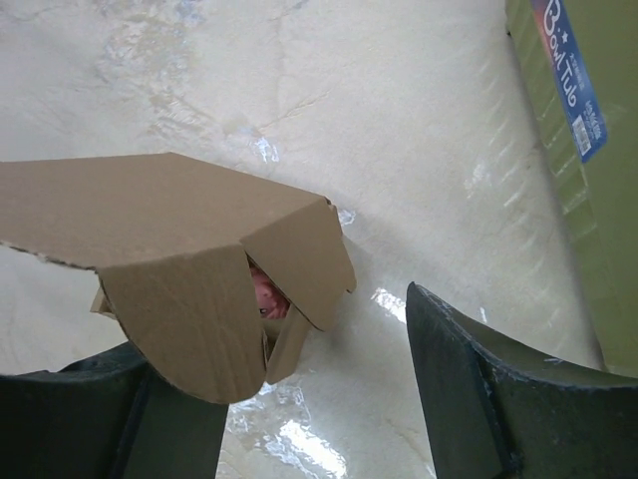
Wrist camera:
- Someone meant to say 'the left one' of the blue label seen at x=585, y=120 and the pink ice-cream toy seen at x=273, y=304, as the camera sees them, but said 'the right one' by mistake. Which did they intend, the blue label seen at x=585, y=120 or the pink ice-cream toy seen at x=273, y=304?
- the pink ice-cream toy
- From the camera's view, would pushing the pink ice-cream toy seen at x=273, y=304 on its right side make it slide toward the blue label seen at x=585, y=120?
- no
